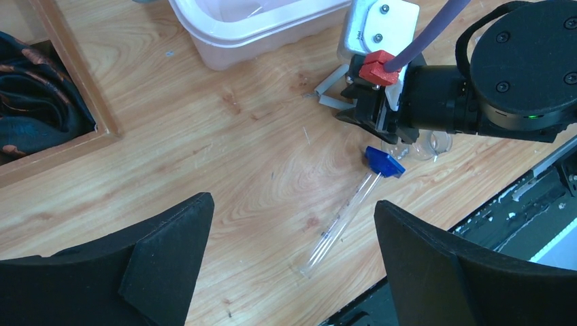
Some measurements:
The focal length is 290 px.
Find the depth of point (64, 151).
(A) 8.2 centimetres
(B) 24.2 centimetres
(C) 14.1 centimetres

B

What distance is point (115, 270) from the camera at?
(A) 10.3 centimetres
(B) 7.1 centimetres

B

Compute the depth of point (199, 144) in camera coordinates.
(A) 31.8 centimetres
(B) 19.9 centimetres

A

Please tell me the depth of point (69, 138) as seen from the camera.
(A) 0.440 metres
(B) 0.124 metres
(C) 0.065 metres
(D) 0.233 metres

D

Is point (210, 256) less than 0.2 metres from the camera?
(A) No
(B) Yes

A

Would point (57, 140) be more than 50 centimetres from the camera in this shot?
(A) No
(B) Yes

A

